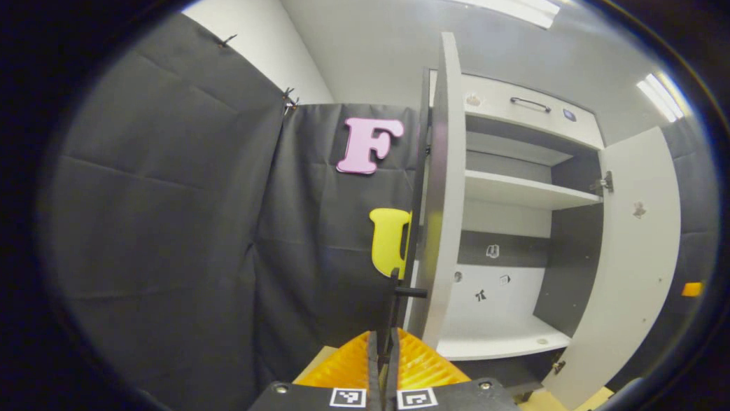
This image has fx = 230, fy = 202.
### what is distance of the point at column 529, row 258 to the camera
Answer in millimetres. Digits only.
629

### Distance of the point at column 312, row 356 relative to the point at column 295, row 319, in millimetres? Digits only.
256

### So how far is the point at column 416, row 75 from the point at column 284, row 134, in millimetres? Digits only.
1846

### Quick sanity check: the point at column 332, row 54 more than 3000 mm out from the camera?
no

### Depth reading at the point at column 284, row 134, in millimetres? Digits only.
1072

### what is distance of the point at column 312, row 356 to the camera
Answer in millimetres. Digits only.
865

